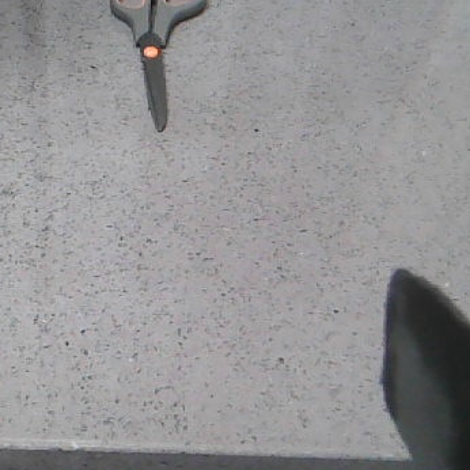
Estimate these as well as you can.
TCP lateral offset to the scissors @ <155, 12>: left by 1.1 inches
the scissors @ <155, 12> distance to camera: 21.1 inches
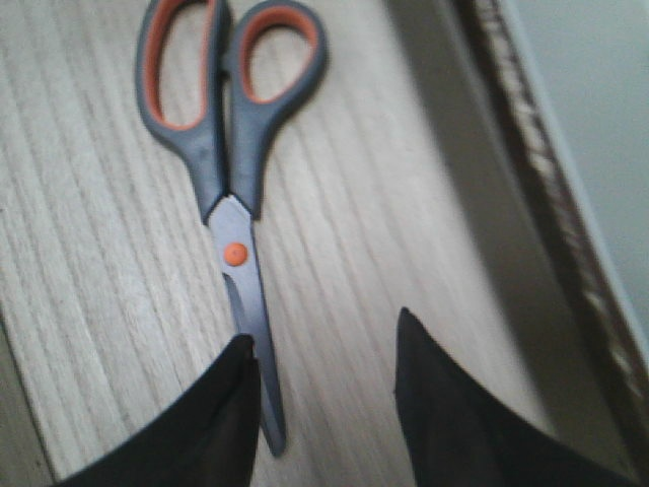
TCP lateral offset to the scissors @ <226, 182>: left by 1.7 inches
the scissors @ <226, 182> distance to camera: 8.1 inches
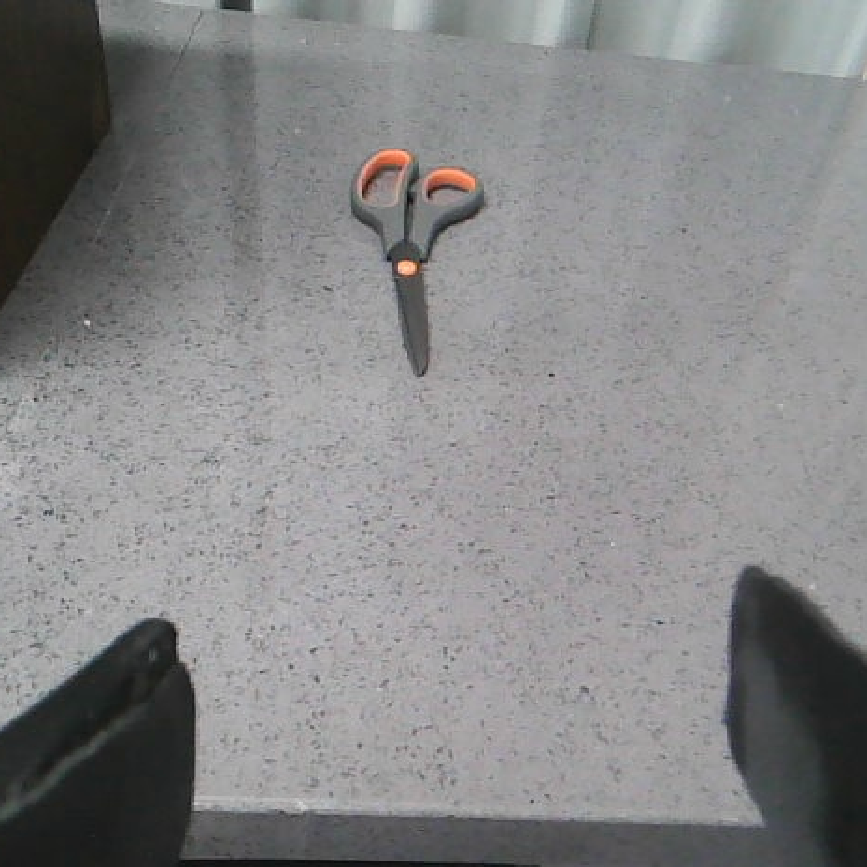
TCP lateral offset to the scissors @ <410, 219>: left by 1.1 inches
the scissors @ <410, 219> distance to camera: 21.0 inches
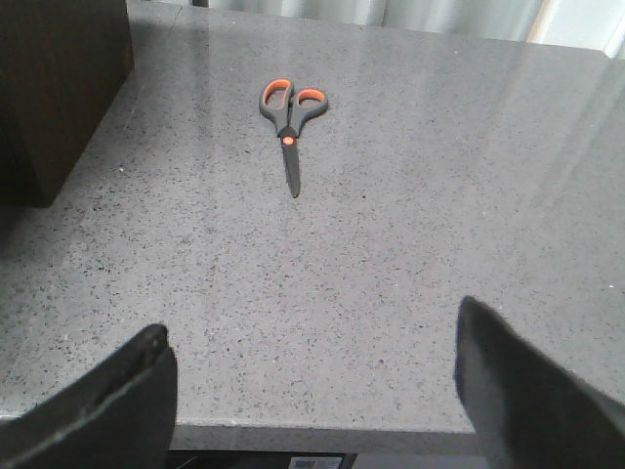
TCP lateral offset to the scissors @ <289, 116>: left by 1.1 inches
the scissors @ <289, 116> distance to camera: 21.1 inches
